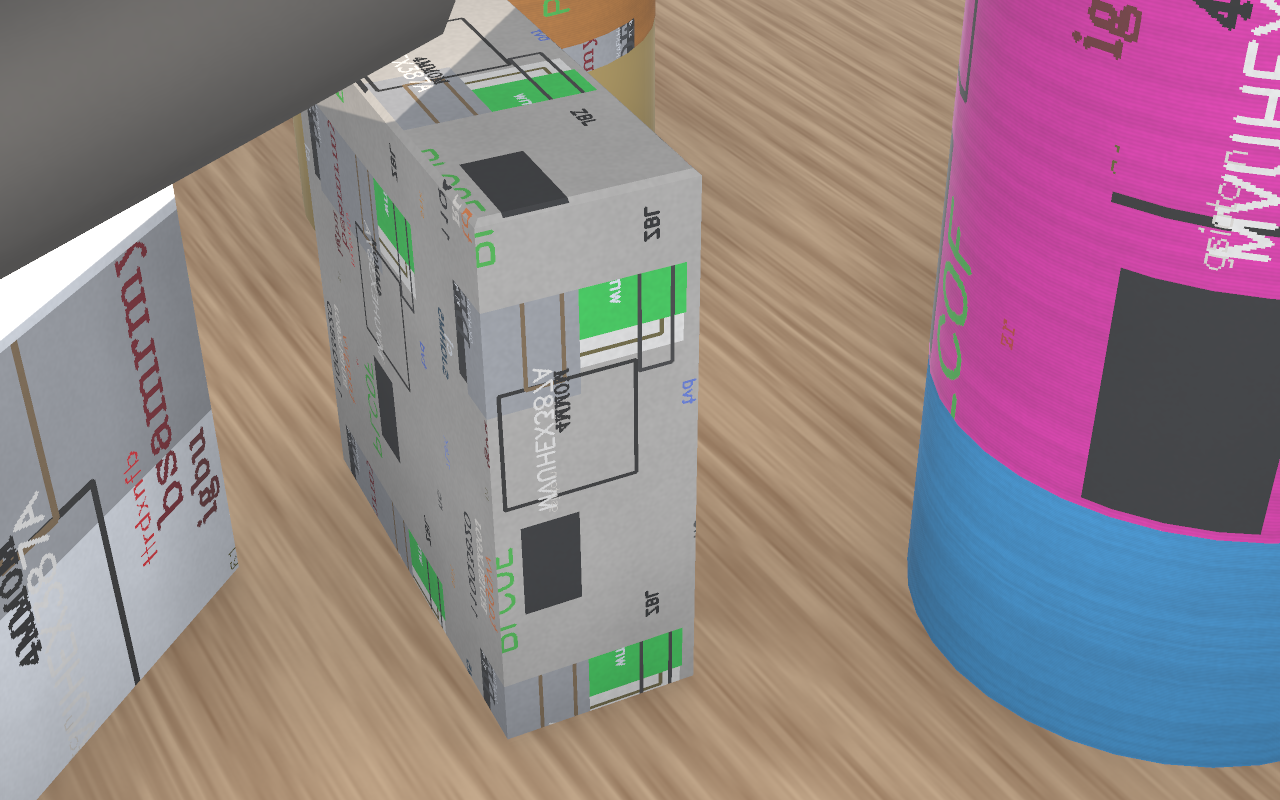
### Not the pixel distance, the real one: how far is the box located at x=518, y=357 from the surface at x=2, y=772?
The distance is about 89mm.

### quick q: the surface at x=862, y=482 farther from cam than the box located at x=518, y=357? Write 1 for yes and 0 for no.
1

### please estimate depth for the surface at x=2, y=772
About 231mm from the camera.

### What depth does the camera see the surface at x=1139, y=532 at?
It's roughly 226mm from the lens.

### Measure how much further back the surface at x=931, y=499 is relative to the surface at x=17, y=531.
Looks like 34mm.

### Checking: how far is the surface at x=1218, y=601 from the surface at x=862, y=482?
approx 80mm

